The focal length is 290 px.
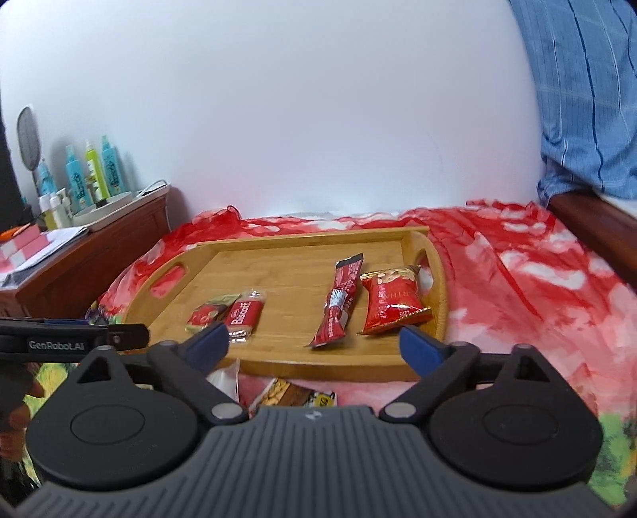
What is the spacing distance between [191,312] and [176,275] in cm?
11.0

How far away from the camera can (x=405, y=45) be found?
49.7 cm

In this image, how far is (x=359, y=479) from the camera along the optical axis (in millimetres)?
38

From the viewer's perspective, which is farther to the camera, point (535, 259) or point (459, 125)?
point (459, 125)

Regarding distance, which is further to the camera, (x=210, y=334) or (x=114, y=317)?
(x=114, y=317)

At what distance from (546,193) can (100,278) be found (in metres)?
0.964

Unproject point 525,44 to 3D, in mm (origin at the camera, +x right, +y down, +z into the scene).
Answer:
(461, -458, 400)

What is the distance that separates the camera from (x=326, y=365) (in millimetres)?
212

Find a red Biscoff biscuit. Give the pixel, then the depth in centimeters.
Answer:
(244,317), 29.5 centimeters

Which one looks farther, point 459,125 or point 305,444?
point 459,125

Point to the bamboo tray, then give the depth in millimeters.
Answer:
(434, 319), 227 millimeters

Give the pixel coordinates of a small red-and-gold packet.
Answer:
[205,317]

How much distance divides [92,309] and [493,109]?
2.929 ft

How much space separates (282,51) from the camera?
0.553 meters

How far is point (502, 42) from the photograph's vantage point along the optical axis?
430 millimetres

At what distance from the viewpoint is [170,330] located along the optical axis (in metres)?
0.305

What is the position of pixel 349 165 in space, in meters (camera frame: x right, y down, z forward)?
(0.077, -0.197, 0.648)

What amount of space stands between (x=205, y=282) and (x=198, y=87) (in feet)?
1.725

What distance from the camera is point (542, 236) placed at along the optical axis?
40.2 centimetres

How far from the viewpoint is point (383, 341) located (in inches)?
9.64
